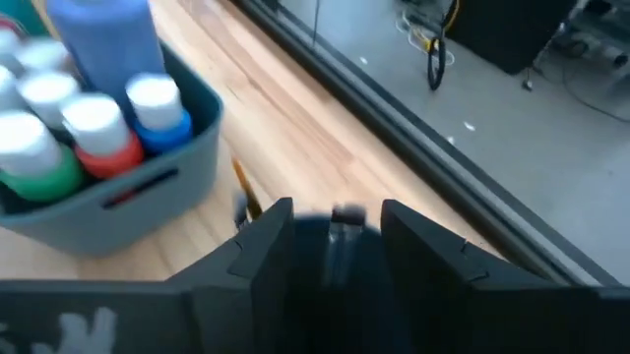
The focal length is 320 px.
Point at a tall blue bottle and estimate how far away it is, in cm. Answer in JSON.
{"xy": [105, 29], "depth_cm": 16.4}
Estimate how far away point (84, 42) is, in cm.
16.8
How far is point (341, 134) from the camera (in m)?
0.327
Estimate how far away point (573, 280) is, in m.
0.243
